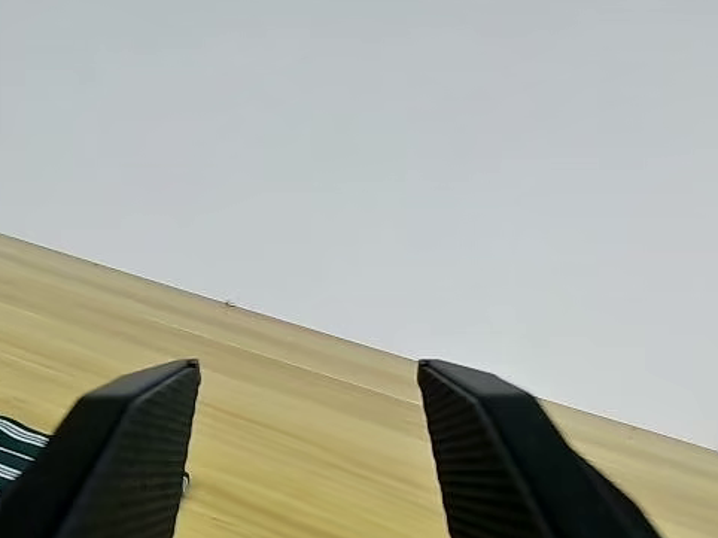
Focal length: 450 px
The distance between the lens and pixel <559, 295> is 608 millimeters.
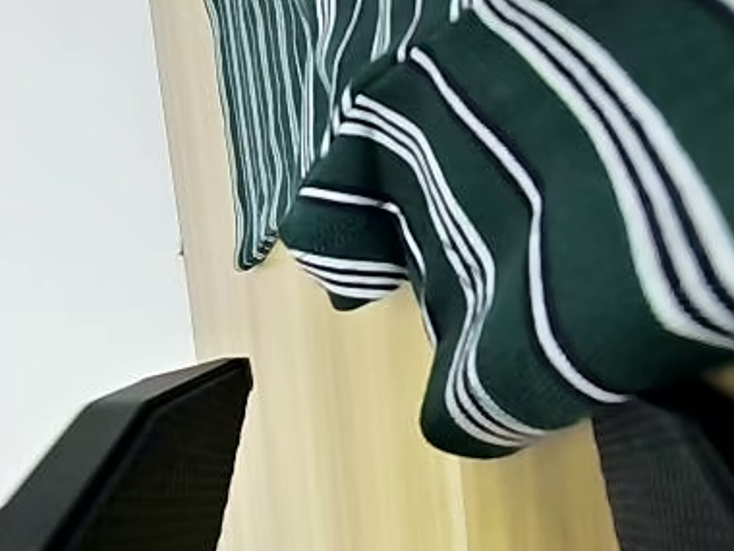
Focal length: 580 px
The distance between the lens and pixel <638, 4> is 74 millimeters.
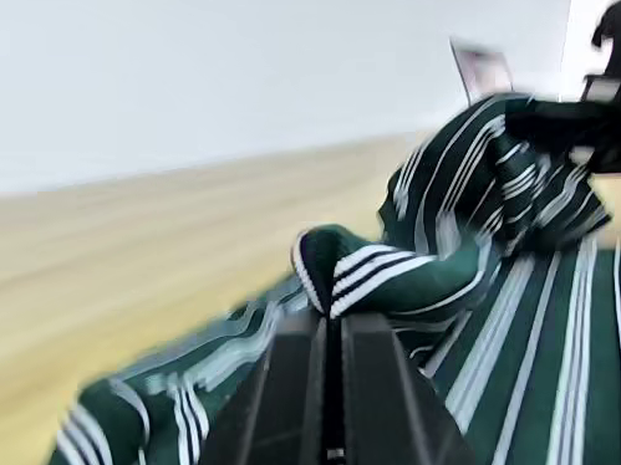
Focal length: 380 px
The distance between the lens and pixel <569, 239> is 306 millimeters.
